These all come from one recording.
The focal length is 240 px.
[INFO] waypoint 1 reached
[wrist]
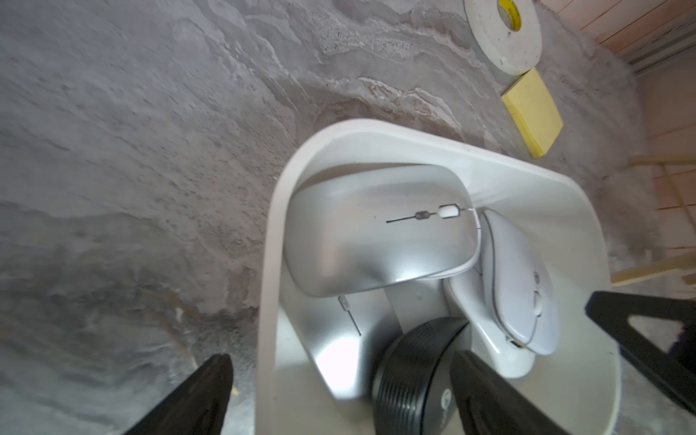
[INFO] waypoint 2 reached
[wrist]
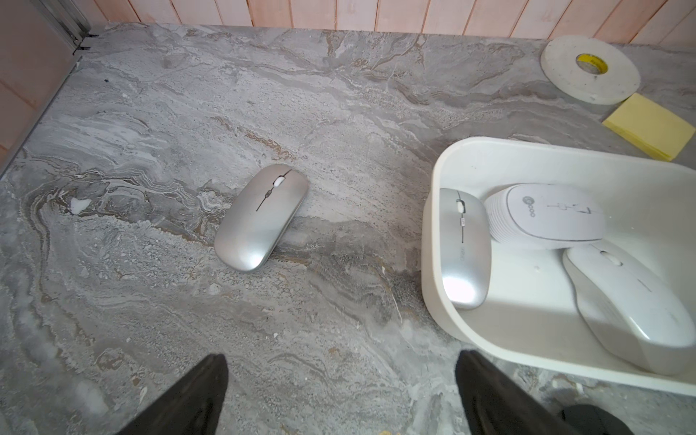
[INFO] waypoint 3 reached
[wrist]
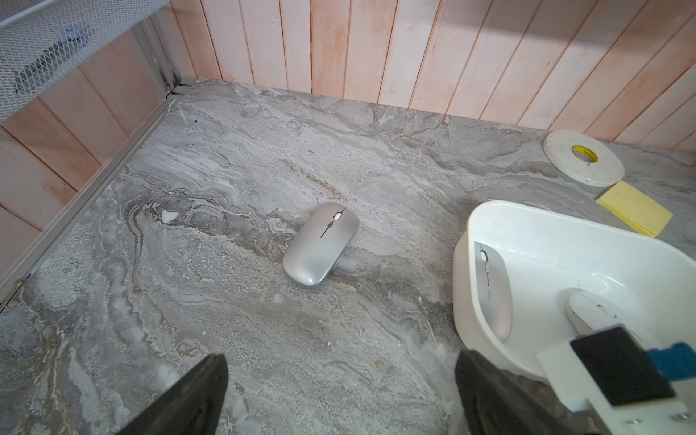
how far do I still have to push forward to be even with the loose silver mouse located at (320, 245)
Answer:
roughly 17 cm
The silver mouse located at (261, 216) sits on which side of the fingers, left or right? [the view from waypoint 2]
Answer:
left
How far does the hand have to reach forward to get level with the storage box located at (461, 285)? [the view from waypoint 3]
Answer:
roughly 13 cm
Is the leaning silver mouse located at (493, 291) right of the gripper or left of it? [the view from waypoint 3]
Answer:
right
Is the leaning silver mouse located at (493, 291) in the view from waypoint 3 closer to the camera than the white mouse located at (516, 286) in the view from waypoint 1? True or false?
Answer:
false
